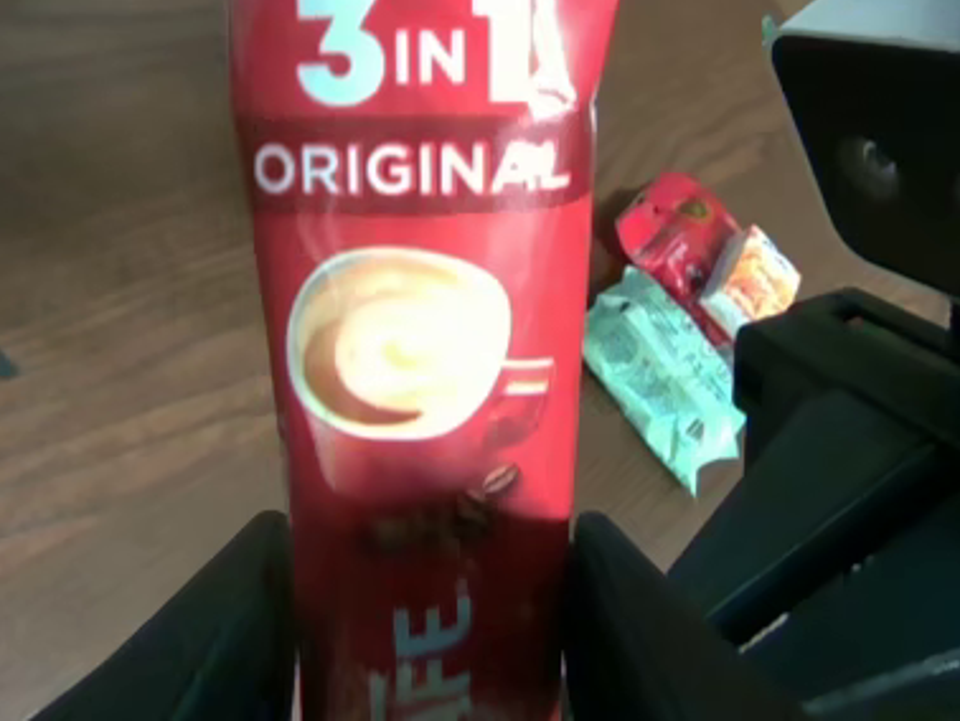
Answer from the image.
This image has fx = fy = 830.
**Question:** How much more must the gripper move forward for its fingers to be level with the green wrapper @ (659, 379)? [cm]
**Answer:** 34.5

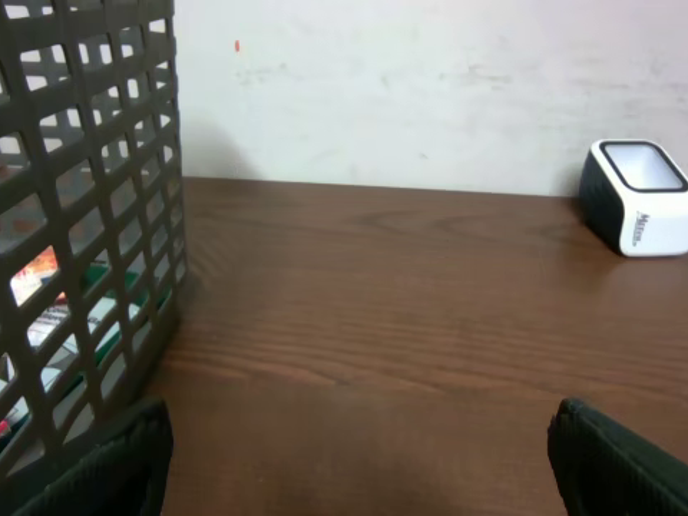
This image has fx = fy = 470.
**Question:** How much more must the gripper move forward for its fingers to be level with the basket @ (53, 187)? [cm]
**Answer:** 10.4

